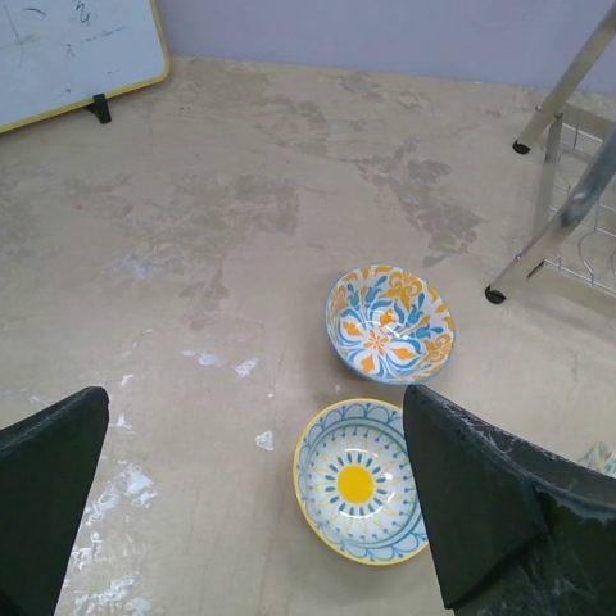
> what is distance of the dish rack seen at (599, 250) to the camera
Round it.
Approximately 24in.
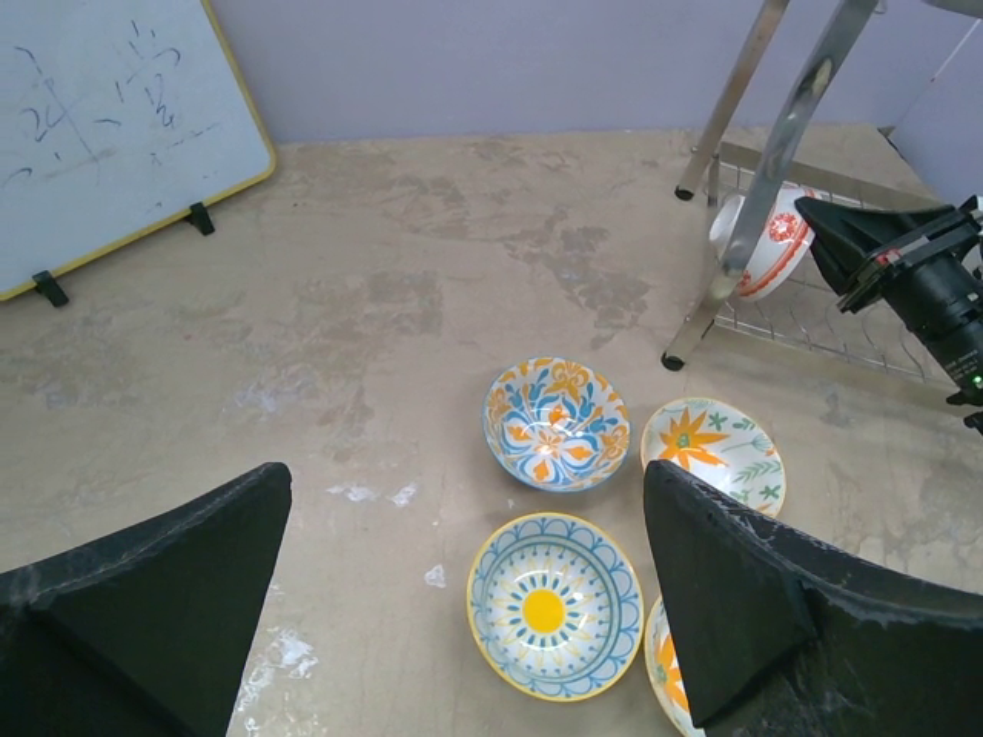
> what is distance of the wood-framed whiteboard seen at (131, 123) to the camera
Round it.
Approximately 21in.
